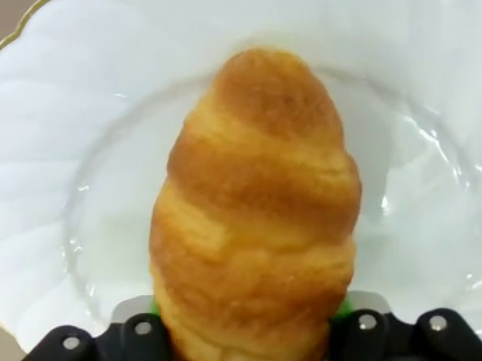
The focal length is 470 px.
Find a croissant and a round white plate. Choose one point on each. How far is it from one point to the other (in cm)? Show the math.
Croissant: pixel (255, 210), depth ≈ 9.6 cm
Round white plate: pixel (458, 106), depth ≈ 11.5 cm
Gap across the image ≈ 6.1 cm
Depth gap = 11.5 - 9.6 = 1.9 cm
Total distance = √(gap across the image² + depth gap²) = √(6.1² + 1.9²) = 6.4 cm
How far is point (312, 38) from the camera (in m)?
0.110
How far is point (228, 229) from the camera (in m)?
0.097
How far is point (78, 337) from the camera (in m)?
0.103
